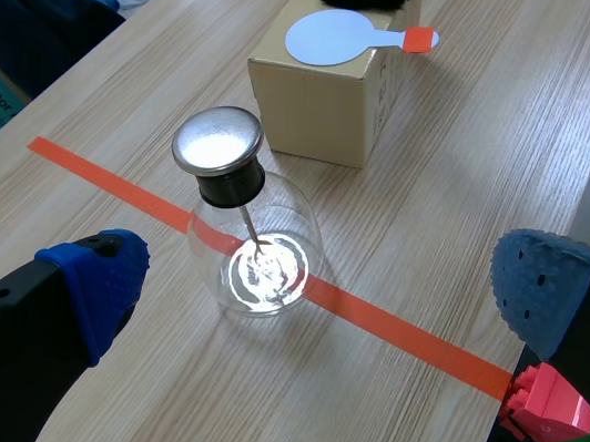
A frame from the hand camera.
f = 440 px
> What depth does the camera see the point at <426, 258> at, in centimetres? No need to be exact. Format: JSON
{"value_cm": 34}
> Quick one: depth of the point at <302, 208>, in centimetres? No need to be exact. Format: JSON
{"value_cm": 30}
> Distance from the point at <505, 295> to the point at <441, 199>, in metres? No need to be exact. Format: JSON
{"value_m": 0.27}
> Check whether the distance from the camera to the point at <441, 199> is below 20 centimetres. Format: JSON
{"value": false}
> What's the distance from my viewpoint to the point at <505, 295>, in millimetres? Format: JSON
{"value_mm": 108}
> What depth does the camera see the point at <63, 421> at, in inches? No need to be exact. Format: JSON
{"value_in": 12}
